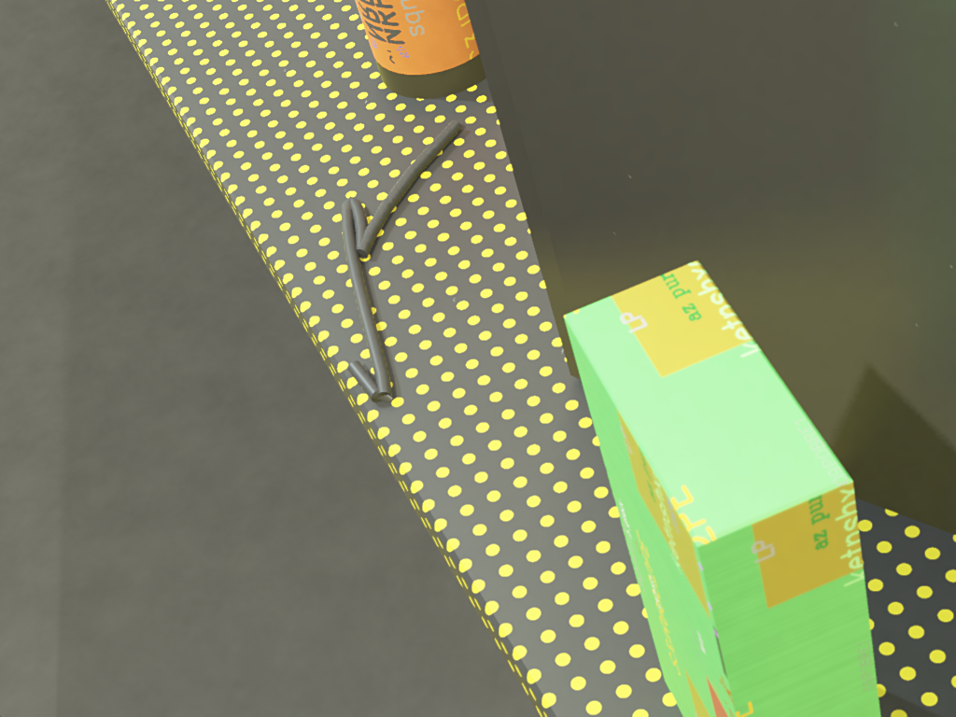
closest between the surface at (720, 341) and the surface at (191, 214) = surface at (720, 341)
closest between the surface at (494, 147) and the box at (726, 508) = box at (726, 508)
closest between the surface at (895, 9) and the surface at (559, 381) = surface at (895, 9)
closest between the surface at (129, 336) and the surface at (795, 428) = surface at (795, 428)
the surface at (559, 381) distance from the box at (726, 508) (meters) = 0.290
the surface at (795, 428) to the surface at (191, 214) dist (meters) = 1.880
